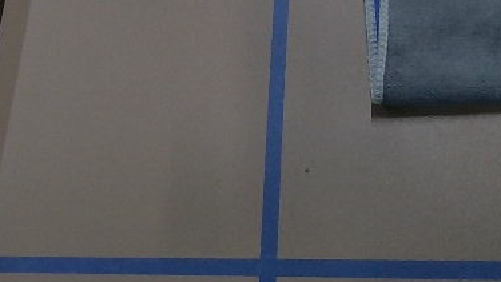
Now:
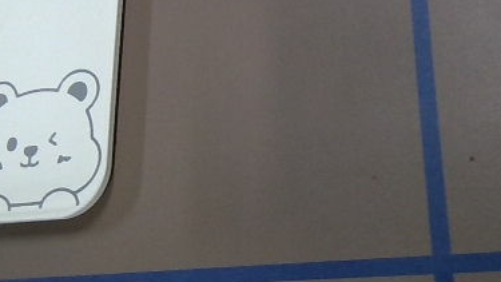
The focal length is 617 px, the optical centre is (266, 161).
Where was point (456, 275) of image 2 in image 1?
[278, 279]
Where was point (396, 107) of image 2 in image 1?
[246, 116]
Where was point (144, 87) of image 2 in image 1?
[14, 74]
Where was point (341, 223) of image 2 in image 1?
[182, 223]
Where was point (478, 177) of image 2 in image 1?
[310, 188]
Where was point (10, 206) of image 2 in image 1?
out of view
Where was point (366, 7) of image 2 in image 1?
[231, 18]
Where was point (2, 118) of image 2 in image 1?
out of view
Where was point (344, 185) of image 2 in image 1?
[189, 186]
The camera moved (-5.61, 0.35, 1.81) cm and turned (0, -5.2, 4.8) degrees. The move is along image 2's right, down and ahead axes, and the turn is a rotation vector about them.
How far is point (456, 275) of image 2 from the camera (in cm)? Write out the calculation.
Same point in image 1: (278, 279)
Lens distortion: small
With the camera's turn undone = (278, 279) rotated by (0, 5.2, -4.8) degrees = (344, 276)
Shift in x = 344 - 456 = -112 px
Pixels from centre = 344 - 266 = 78 px
Depth = (focal length * move right - pixels from centre * move ahead) / shift = (617 * (-5.61) - 78 * 1.81) / (-112) = (-3461.37 - 141.18) / (-112) = -3602.55 / (-112) = 32.2 cm
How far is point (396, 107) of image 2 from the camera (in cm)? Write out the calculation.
Same point in image 1: (246, 116)
Lens distortion: small
With the camera's turn undone = (246, 116) rotated by (0, 5.2, -4.8) degrees = (298, 115)
Shift in x = 298 - 396 = -98 px
Pixels from centre = 298 - 266 = 32 px
Depth = (focal length * move right - pixels from centre * move ahead) / shift = (617 * (-5.61) - 32 * 1.81) / (-98) = (-3461.37 - 57.92) / (-98) = -3519.29 / (-98) = 35.9 cm
